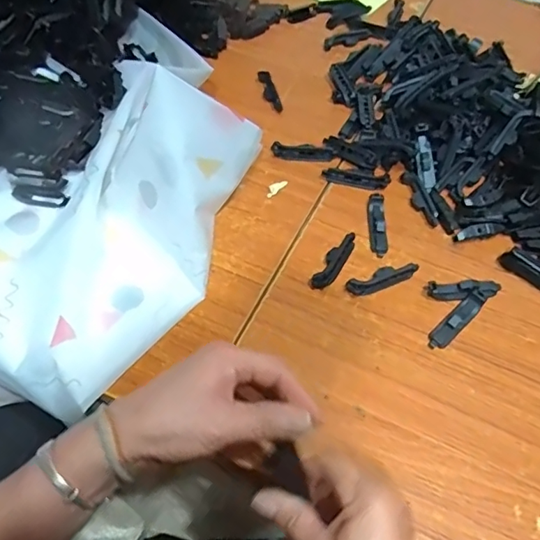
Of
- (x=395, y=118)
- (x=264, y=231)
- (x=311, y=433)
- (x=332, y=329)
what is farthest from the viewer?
(x=395, y=118)

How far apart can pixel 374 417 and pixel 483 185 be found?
0.297m

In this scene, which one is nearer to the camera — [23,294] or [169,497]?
[23,294]

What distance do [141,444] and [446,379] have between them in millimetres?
275

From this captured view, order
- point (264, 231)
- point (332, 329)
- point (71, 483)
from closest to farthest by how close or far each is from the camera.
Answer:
1. point (71, 483)
2. point (332, 329)
3. point (264, 231)

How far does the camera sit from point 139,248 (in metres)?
0.501

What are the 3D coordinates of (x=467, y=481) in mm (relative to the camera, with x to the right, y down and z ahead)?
(157, 168, 401)

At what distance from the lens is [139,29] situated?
71.5cm

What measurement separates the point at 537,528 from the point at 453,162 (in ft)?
1.207

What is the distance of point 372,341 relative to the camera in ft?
1.539

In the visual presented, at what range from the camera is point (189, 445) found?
310mm

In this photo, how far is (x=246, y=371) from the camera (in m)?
0.339

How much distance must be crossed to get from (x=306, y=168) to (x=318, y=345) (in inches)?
8.78

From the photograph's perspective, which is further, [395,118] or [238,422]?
[395,118]

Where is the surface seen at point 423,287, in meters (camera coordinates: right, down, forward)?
(0.152, 0.017, 0.500)

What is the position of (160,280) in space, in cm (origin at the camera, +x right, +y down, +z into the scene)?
(-10.5, 1.0, 48.4)

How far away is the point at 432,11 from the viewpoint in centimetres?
77.6

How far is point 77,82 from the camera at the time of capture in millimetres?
571

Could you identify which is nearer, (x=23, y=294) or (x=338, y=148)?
(x=23, y=294)

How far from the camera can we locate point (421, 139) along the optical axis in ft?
1.852

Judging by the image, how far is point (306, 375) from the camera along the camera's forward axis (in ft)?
1.469

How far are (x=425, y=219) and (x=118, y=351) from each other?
344 millimetres

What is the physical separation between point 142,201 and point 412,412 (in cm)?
31.6
